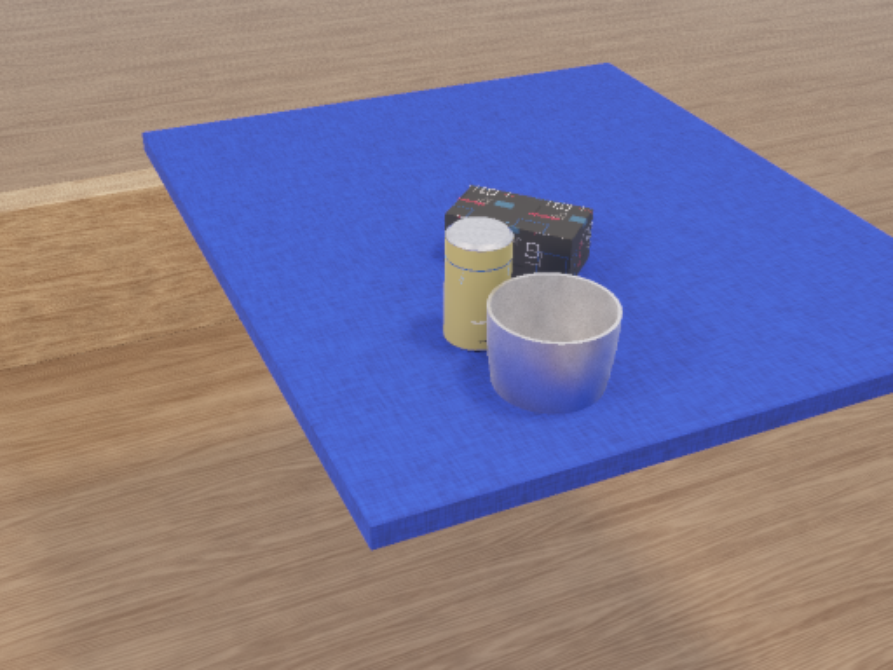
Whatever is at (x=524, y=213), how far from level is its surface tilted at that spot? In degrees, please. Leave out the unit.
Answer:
0
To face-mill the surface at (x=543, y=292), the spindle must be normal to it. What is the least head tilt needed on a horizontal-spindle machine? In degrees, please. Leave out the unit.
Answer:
2
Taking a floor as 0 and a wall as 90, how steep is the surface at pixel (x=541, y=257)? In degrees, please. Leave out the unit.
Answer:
90
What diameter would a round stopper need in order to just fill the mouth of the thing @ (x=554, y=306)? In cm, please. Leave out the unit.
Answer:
11.9
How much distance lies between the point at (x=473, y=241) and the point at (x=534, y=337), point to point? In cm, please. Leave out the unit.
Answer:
12.6
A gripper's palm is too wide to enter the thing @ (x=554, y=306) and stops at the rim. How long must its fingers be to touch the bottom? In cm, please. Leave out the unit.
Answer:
8.0
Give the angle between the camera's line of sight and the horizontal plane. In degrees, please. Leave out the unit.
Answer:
33
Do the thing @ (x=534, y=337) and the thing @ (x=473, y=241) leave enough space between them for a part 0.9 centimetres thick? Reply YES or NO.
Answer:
NO
